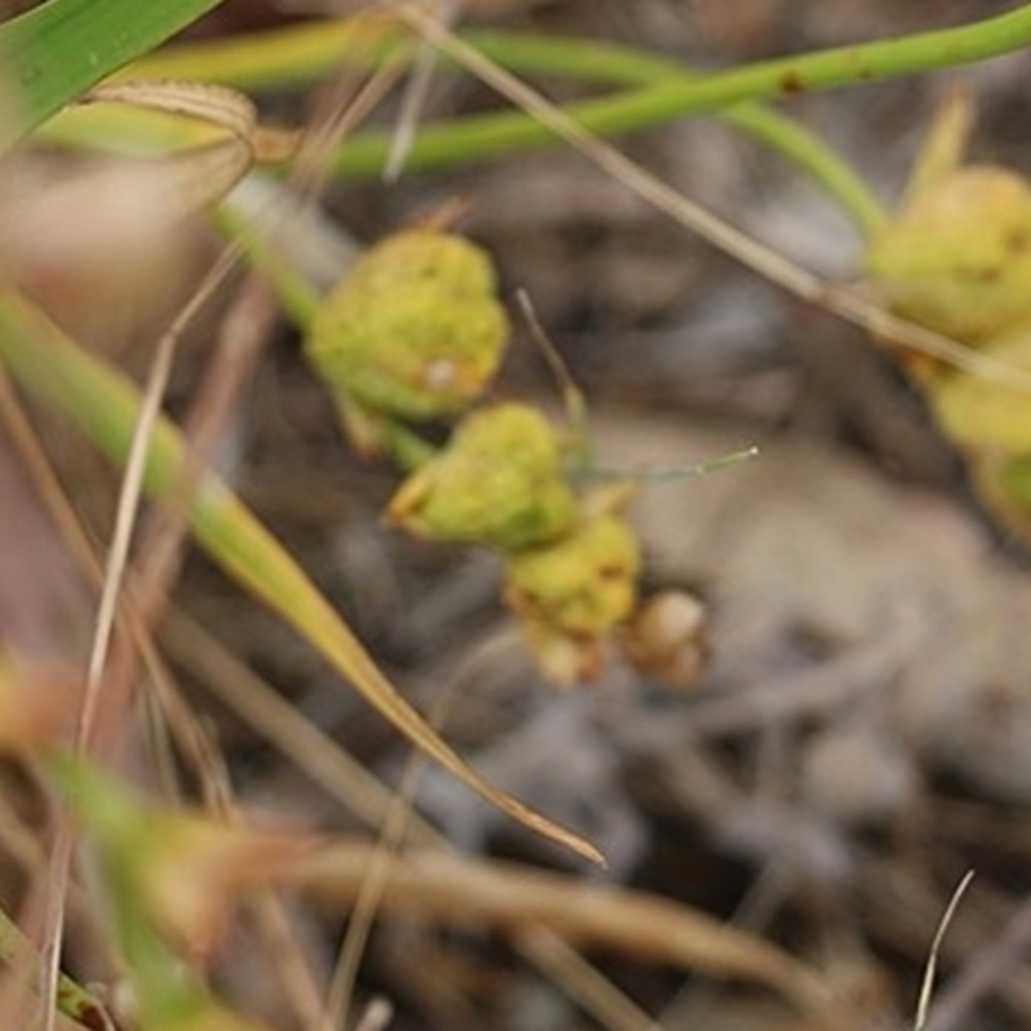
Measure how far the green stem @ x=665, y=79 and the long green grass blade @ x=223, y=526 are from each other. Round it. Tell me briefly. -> The distance of the green stem @ x=665, y=79 from the long green grass blade @ x=223, y=526 is about 4cm.
